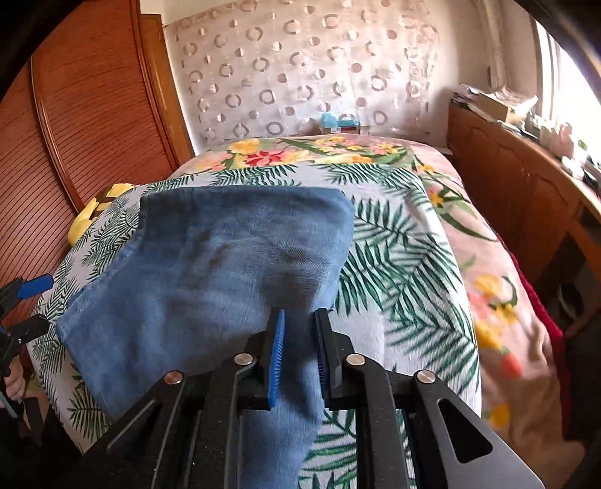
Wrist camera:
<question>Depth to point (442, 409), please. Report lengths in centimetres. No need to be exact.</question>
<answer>5 cm</answer>
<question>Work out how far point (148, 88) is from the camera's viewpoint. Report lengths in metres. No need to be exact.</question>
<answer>0.84 m</answer>
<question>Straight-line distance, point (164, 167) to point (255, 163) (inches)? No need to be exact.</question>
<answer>22 in</answer>
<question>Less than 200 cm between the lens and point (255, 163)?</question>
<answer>Yes</answer>
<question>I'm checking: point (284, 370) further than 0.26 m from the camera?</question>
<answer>No</answer>
